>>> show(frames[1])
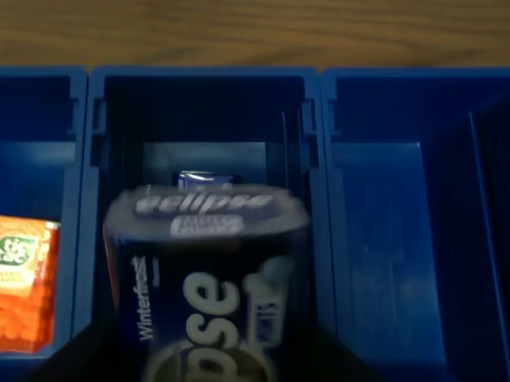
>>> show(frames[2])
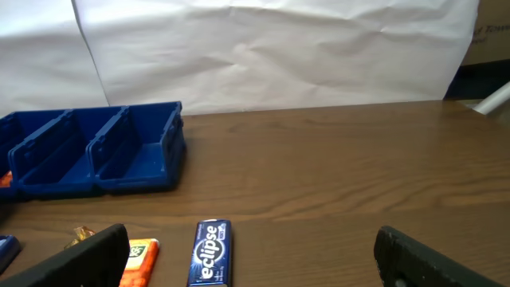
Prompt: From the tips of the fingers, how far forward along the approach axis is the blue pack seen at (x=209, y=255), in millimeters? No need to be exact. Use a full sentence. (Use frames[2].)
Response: Counting only the direction the gripper points, the blue pack seen at (x=209, y=255) is ahead of the jaw tips by 102 mm.

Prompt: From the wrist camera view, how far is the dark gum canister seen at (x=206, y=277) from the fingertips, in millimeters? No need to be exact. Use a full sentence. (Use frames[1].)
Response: The gap between the jaw tips and the dark gum canister seen at (x=206, y=277) is about 38 mm.

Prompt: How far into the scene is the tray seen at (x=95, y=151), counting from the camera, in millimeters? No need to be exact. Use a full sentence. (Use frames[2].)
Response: The depth at the tray seen at (x=95, y=151) is 353 mm.

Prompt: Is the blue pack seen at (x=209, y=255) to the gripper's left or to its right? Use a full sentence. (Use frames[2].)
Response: Relative to my fingers, the blue pack seen at (x=209, y=255) is on my left.

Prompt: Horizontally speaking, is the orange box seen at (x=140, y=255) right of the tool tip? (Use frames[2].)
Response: Nope

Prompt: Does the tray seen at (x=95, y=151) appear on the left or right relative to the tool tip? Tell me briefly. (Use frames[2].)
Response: The tray seen at (x=95, y=151) lies to the gripper's left.

